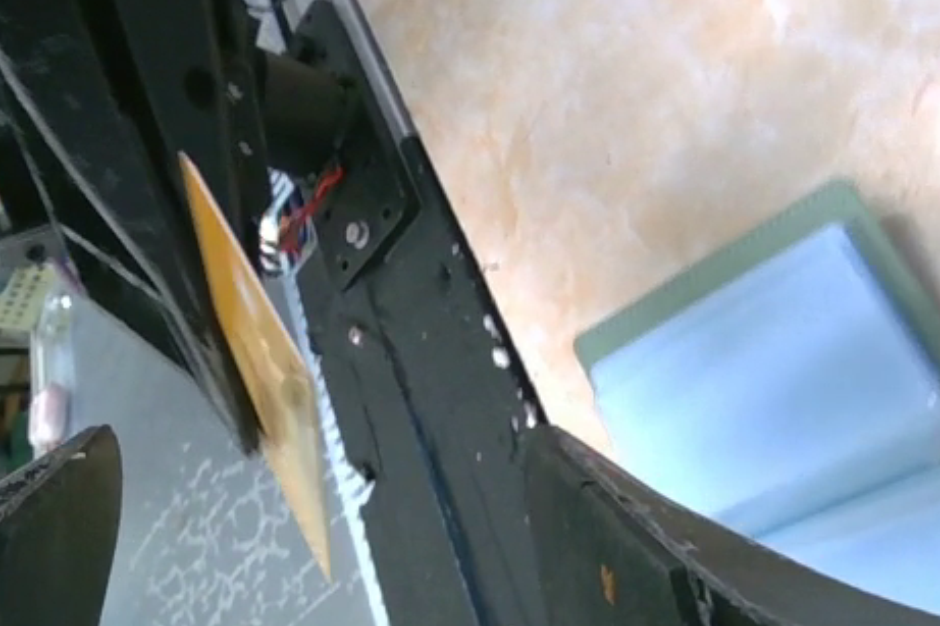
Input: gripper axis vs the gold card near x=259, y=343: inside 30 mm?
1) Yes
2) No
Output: 1
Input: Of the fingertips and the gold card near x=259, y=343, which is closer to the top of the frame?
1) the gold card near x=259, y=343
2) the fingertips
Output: 1
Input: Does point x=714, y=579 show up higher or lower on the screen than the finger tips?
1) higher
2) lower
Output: 2
